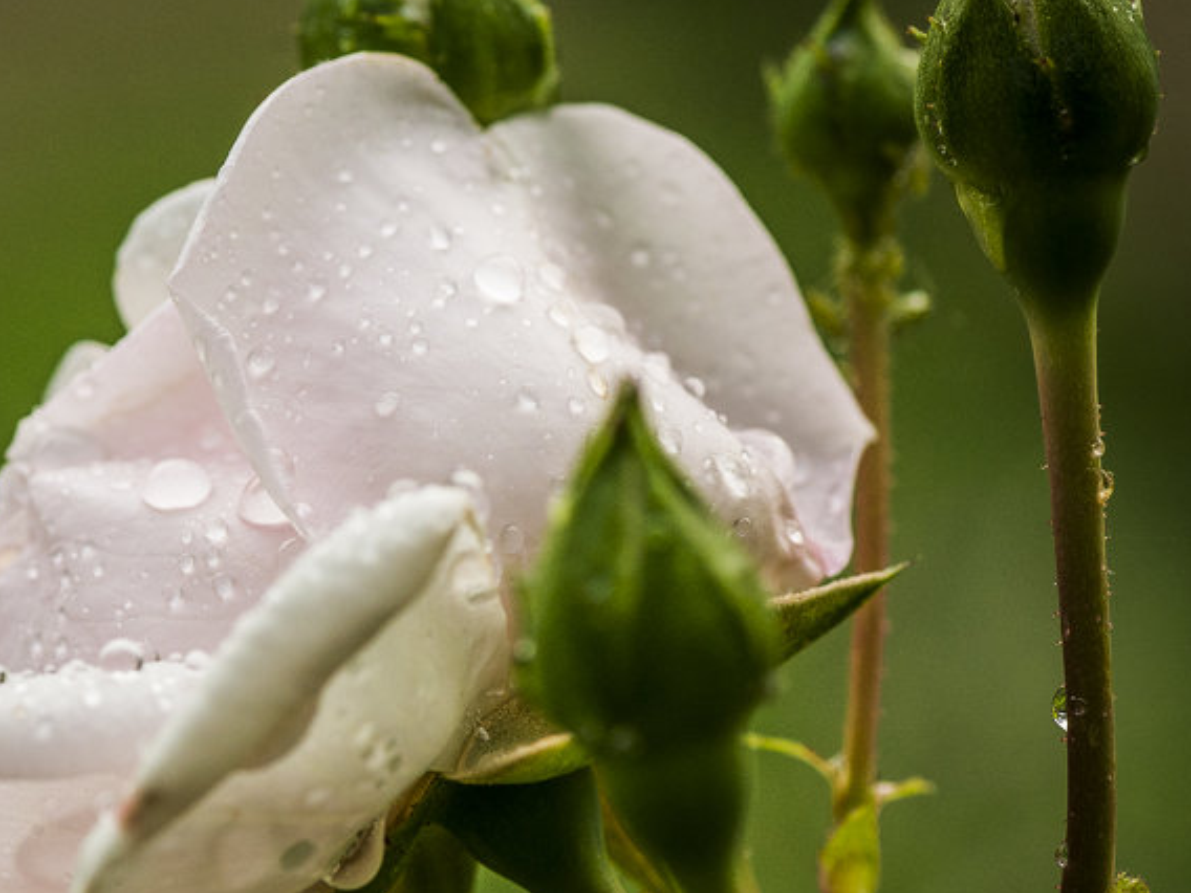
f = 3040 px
The bud with droplets near <651, 642> length? (in centimetres) Format: JSON
Answer:
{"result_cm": 1.9}
Length of the straight line joining the thorny stem near <873, 621> and the pink-tinged petal near <502, 313>? (in centimetres) Format: JSON
Answer:
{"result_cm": 4.5}
Would you mind estimating how wide the bud with droplets near <651, 642> is? (in centimetres) Format: JSON
Answer:
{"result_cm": 1.0}
I need to know which of the pink-tinged petal near <502, 313> and the bud with droplets near <651, 642> is farther from the camera. Format: JSON
Answer:
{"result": "pink-tinged petal"}
